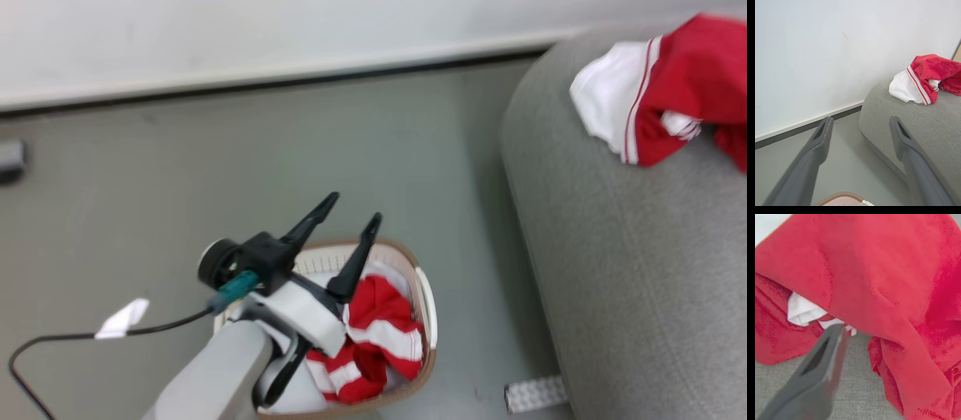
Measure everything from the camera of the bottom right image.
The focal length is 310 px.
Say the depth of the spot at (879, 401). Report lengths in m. 0.231 metres
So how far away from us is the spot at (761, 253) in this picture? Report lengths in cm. 16.5 centimetres
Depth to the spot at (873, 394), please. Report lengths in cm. 23.3 centimetres
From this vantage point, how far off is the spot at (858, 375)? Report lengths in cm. 24.1 centimetres
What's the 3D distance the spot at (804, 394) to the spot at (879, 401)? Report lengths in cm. 15.7 centimetres
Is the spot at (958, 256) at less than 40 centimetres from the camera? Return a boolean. true
